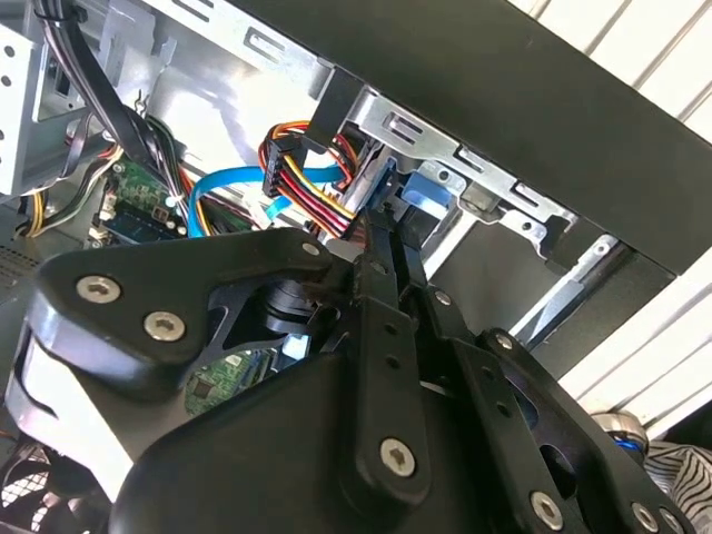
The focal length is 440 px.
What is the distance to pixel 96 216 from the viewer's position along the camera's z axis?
314 millimetres

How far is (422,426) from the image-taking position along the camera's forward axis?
0.07 metres

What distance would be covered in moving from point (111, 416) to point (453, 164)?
0.374 feet

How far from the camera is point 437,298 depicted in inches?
5.09

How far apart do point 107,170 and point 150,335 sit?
0.29m

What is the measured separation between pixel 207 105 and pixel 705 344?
0.44m

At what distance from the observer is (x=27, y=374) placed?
76 millimetres

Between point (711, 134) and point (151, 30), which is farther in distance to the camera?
point (711, 134)

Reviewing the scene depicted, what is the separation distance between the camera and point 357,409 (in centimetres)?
7.1

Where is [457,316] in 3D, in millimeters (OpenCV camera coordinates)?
(30, 15, 126)

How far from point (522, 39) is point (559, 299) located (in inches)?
3.55

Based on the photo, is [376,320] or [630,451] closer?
[376,320]

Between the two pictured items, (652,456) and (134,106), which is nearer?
(134,106)

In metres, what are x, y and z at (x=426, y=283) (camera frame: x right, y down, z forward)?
(0.022, 0.006, 0.136)

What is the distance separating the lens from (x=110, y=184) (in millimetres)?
318

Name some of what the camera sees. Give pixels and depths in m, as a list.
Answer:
- disk (428,200): 0.152 m

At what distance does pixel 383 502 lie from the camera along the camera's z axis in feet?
0.20

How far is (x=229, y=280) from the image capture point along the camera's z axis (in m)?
0.09
